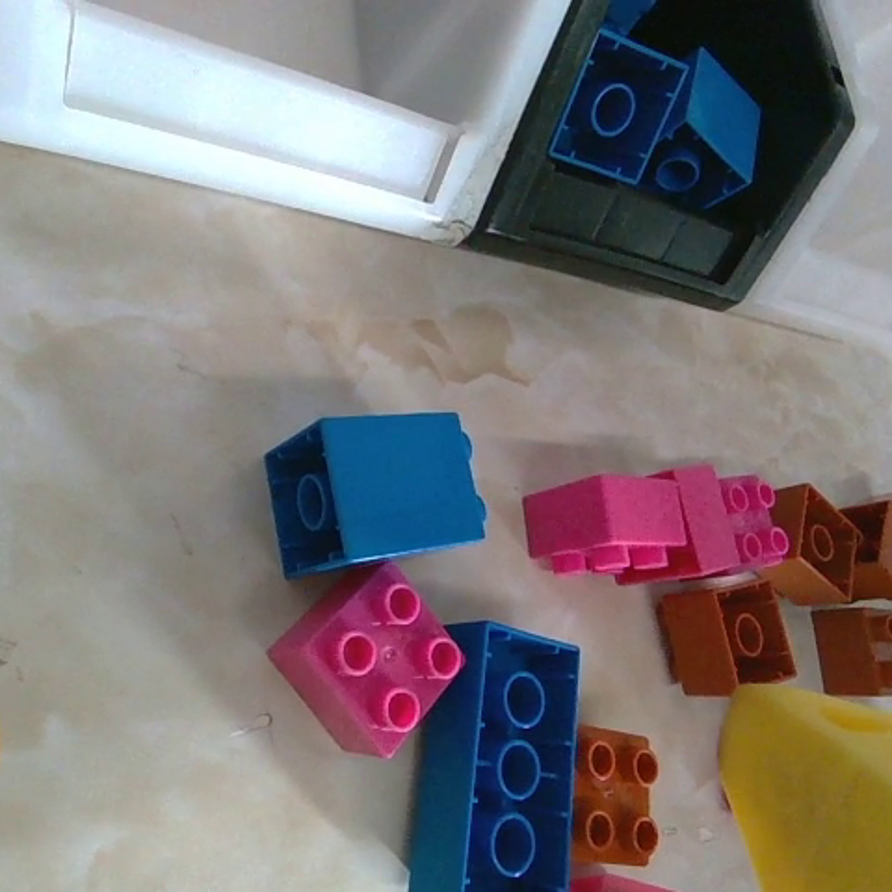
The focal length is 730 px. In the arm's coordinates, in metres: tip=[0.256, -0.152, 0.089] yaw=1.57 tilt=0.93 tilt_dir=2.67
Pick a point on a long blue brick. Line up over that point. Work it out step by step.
Long blue brick: pixel (497, 783)
Where the gripper would land: (168, 714)
Error right in the image ≈ 0.071 m
Error up in the image ≈ -0.015 m
Image right, in the arm's axes = (cos(yaw), sin(yaw)) = (cos(1.57), sin(1.57)) = (0.001, 1.000)
Image up, in the arm's axes = (-sin(yaw), cos(yaw)) = (-1.000, 0.001)
Move = error right × image right + error up × image up = 0.071 × (0.001, 1.000) + (-0.015) × (-1.000, 0.001) = (0.015, 0.071) m
Goal = tip + move = (0.256, -0.152) + (0.015, 0.071) = (0.271, -0.081) m
Distance to move = √(0.015² + 0.071²) = 0.073 m
Lined up before the move (within 0.02 m)? 0.073 ≥ 0.02, so no
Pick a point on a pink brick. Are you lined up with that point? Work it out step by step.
Pink brick: pixel (367, 655)
Where the gripper would land: (168, 714)
Error right in the image ≈ 0.034 m
Error up in the image ≈ 0.013 m
Image right, in the arm's axes = (cos(yaw), sin(yaw)) = (cos(1.57), sin(1.57)) = (0.001, 1.000)
Image up, in the arm's axes = (-sin(yaw), cos(yaw)) = (-1.000, 0.001)
Move = error right × image right + error up × image up = 0.034 × (0.001, 1.000) + 0.013 × (-1.000, 0.001) = (-0.013, 0.034) m
Goal = tip + move = (0.256, -0.152) + (-0.013, 0.034) = (0.243, -0.118) m
Distance to move = √((-0.013)² + 0.034²) = 0.036 m
Lined up (within 0.02 m)? 0.036 ≥ 0.02, so no
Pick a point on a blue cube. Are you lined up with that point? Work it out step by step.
Blue cube: pixel (380, 487)
Where the gripper would land: (168, 714)
Error right in the image ≈ 0.032 m
Error up in the image ≈ 0.047 m
Image right, in the arm's axes = (cos(yaw), sin(yaw)) = (cos(1.57), sin(1.57)) = (0.001, 1.000)
Image up, in the arm's axes = (-sin(yaw), cos(yaw)) = (-1.000, 0.001)
Move = error right × image right + error up × image up = 0.032 × (0.001, 1.000) + 0.047 × (-1.000, 0.001) = (-0.047, 0.032) m
Goal = tip + move = (0.256, -0.152) + (-0.047, 0.032) = (0.209, -0.120) m
Distance to move = √((-0.047)² + 0.032²) = 0.057 m
Lined up (within 0.02 m)? 0.057 ≥ 0.02, so no
